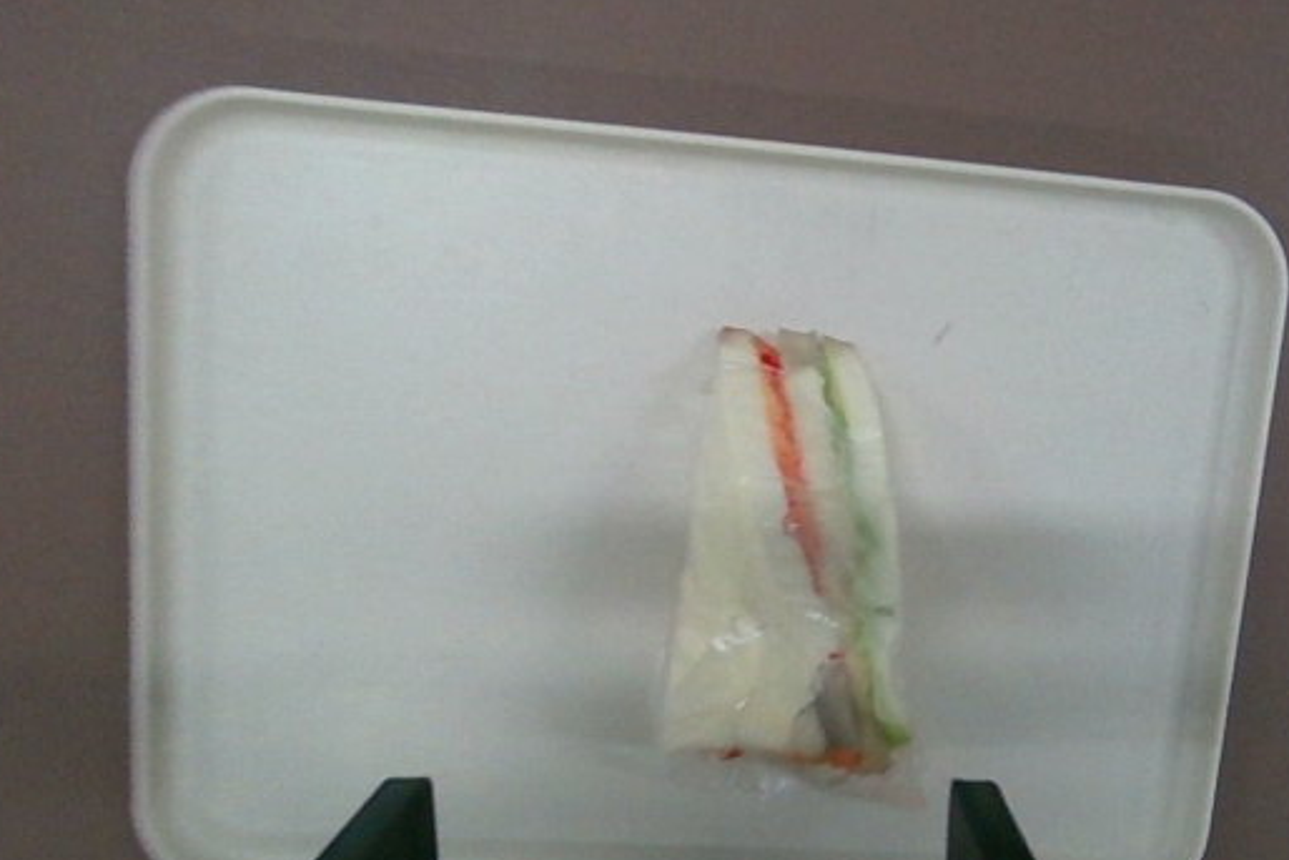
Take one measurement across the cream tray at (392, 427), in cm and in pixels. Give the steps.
Physical size ≈ 38.6 cm
Edges: (132, 482), (1242, 596)
Apparent size = sqrt((1242 - 132)^2 + (596 - 482)^2) = 1116 px
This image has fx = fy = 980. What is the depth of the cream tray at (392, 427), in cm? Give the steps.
Depth = focal length * physical size / apparent size = 980 * 38.6 / 1116 = 33.9 cm
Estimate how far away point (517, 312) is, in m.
0.32
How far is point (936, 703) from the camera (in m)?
0.35
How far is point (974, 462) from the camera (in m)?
0.34
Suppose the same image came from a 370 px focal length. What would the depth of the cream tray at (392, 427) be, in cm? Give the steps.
Depth = focal length * physical size / apparent size = 370 * 38.6 / 1116 = 12.8 cm
